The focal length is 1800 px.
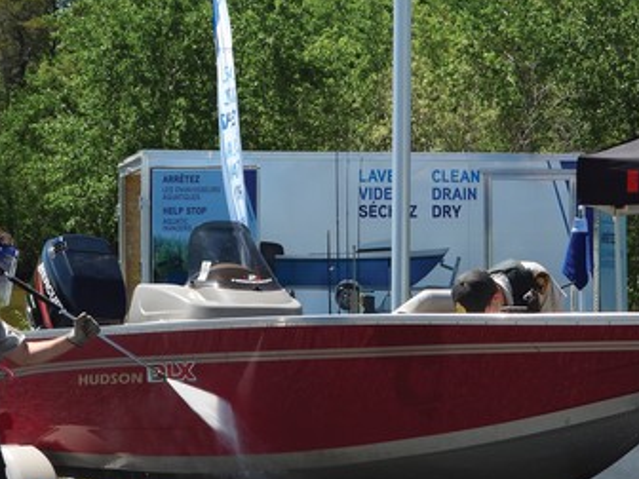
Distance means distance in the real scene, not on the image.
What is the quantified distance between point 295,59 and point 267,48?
785 millimetres

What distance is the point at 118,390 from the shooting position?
8480 mm

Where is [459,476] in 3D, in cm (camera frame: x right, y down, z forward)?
(59, 101, 767)

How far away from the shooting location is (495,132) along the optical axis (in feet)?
137

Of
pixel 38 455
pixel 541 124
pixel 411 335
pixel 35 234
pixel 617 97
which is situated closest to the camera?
pixel 411 335

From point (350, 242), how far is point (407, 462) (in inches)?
444

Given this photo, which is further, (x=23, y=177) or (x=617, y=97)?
(x=23, y=177)

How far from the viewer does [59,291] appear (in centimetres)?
963

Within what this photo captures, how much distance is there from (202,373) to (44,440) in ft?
4.61

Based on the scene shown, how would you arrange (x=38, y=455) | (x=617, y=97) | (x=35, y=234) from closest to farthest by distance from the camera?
1. (x=38, y=455)
2. (x=617, y=97)
3. (x=35, y=234)

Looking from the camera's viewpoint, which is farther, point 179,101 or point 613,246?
point 179,101

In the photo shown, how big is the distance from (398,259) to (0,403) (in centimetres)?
297

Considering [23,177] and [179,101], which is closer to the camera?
[179,101]

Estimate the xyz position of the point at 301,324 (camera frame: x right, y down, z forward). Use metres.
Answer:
(-0.08, 0.35, 7.54)

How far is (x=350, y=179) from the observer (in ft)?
62.2

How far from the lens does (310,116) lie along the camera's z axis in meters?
43.9

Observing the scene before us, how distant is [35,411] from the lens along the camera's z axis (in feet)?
29.5

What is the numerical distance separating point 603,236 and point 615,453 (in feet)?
39.9

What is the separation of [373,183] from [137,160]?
8.21 feet

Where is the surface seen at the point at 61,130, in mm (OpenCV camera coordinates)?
(-6206, -2634, 43228)

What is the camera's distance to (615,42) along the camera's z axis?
32.3 m

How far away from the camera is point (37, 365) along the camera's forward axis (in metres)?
8.84

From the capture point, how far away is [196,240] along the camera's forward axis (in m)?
9.24
